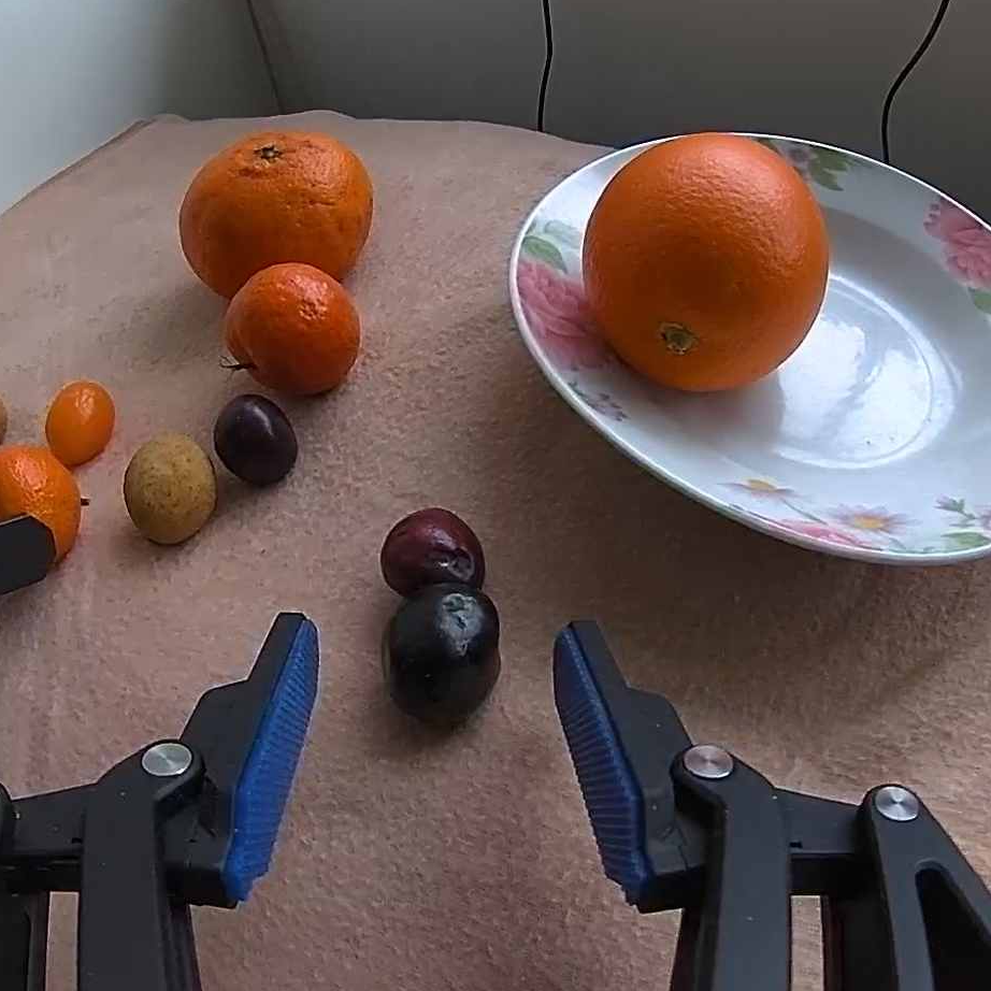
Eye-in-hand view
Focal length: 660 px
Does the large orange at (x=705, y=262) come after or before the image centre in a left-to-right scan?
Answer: After
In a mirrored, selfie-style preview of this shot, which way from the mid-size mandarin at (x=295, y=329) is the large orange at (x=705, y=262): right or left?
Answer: Left
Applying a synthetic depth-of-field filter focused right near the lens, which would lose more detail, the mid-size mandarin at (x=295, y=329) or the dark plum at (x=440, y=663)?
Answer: The mid-size mandarin
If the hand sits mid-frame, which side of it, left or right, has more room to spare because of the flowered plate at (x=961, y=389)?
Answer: Left
